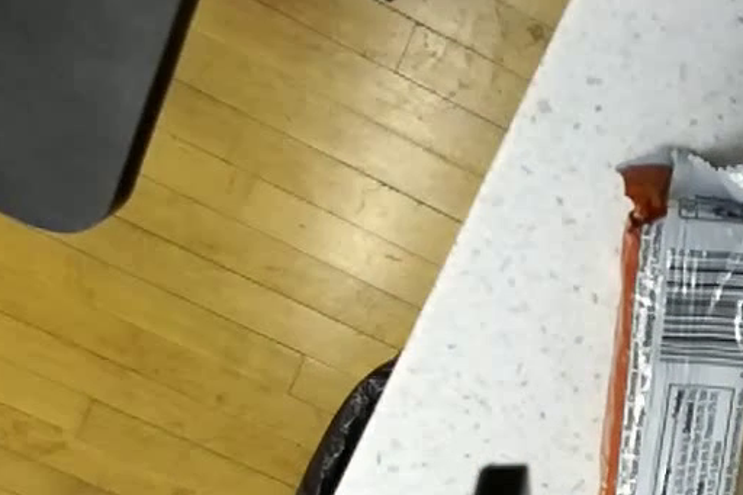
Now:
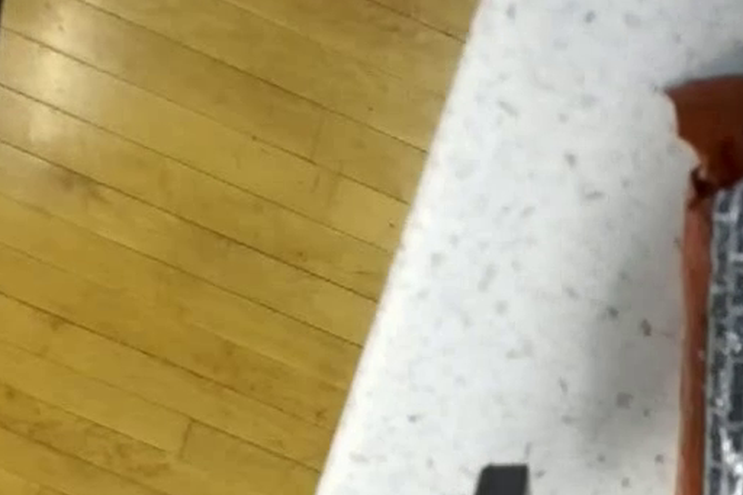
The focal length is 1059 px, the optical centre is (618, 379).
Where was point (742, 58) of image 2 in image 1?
[658, 154]
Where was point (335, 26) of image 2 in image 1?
[260, 41]
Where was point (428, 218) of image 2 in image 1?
[471, 228]
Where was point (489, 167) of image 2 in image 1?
[513, 202]
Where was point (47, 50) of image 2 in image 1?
out of view
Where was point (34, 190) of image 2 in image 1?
out of view
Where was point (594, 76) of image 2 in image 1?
[576, 156]
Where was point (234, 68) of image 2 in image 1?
hidden
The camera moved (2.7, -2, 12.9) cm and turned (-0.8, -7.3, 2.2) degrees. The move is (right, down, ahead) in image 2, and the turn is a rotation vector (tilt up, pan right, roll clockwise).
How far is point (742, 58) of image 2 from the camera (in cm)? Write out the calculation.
Match in image 1: (658, 154)
Lens distortion: small
With the camera's turn undone = (658, 154) rotated by (0.8, 7.3, -2.2) degrees = (786, 132)
Parallax in y = 132 - 58 = 74 px
Pixels from centre = 132 - 379 = -247 px
Depth = (focal length * move down - pixels from centre * move ahead) / parallax = (1059 * (-2) - (-247) * 12.9) / 74 = (-2118 - (-3186.3)) / 74 = 1068.3 / 74 = 14.4 cm
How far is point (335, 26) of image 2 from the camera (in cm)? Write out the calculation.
Match in image 1: (260, 41)
Lens distortion: small
With the camera's turn undone = (260, 41) rotated by (0.8, 7.3, -2.2) degrees = (391, 48)
Parallax in x = 391 - 335 = 56 px
Pixels from centre = 391 - 618 = -227 px
Depth = (focal length * move right - pixels from centre * move ahead) / parallax = (1059 * 2.7 - (-227) * 12.9) / 56 = (2859.3 - (-2928.3)) / 56 = 5787.6 / 56 = 103.4 cm
